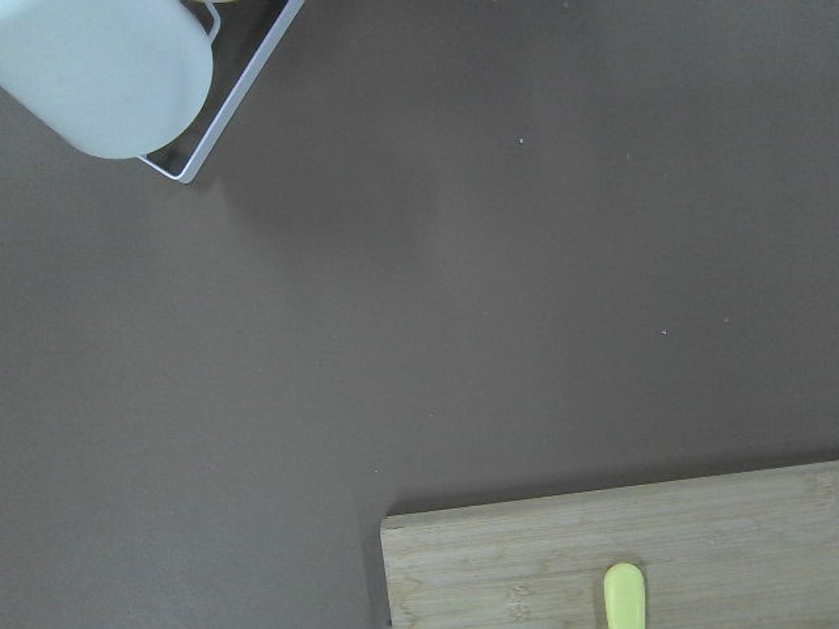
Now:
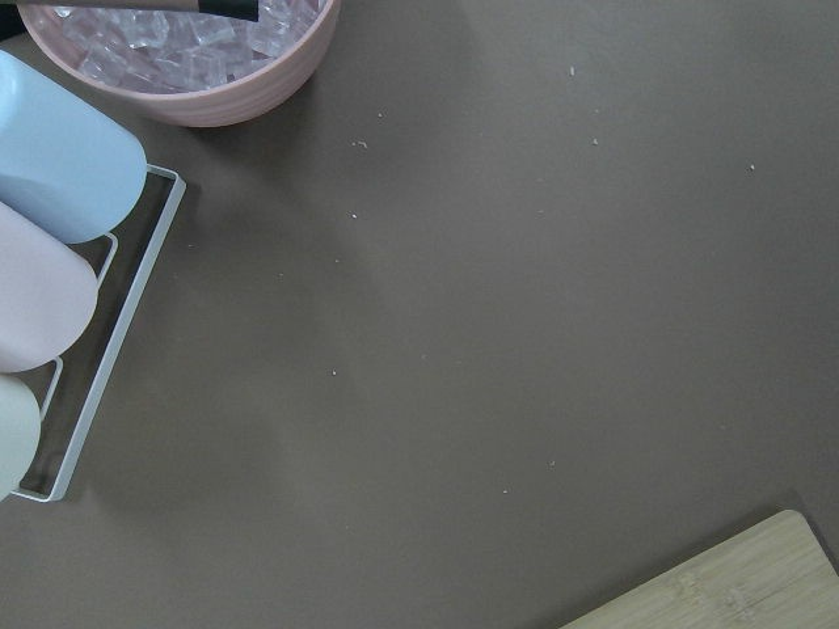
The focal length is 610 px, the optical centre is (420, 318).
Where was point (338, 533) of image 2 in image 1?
[473, 316]
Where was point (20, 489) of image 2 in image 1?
[147, 158]
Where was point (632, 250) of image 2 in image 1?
out of view
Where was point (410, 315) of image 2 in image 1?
[631, 101]
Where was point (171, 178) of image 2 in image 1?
out of view
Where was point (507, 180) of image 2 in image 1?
out of view
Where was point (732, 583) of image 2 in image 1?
out of view
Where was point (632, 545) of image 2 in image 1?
[775, 429]
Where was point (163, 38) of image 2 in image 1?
out of view
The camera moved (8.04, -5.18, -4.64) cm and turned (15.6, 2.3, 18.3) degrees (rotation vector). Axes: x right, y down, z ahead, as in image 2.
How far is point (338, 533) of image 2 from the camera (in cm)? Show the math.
In image 1: (473, 316)
Lens distortion: small
Without the rotation = (473, 316) rotated by (-15.6, -2.3, -18.3) degrees = (474, 470)
Disparity in x = 474 - 338 = 136 px
Pixels from centre = 474 - 420 = 54 px
Depth = (focal length * move right - pixels from centre * move ahead) / disparity = (610 * 8.04 - 54 * (-4.64)) / 136 = (4904.4 - (-250.56)) / 136 = 5154.96 / 136 = 37.9 cm
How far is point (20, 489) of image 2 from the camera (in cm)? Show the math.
In image 1: (147, 158)
Lens distortion: small
Without the rotation = (147, 158) rotated by (-15.6, -2.3, -18.3) degrees = (111, 421)
Disparity in x = 111 - 20 = 91 px
Pixels from centre = 111 - 420 = -309 px
Depth = (focal length * move right - pixels from centre * move ahead) / disparity = (610 * 8.04 - (-309) * (-4.64)) / 91 = (4904.4 - 1433.76) / 91 = 3470.64 / 91 = 38.1 cm
